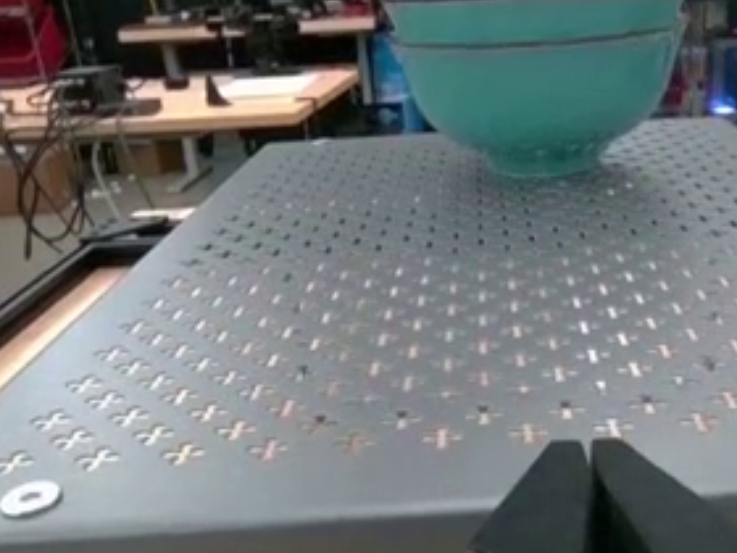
distance camera to point (448, 156) (cm): 38
point (609, 22) z distance from camera (cm): 29
closest to lens, point (101, 417) or point (332, 230): point (101, 417)
point (609, 22) / point (448, 156) distance (cm): 11
depth of point (27, 32) (cm): 256
nearer to lens (point (675, 322) / point (293, 156)): point (675, 322)
dist point (293, 156) to point (27, 32) (cm): 241
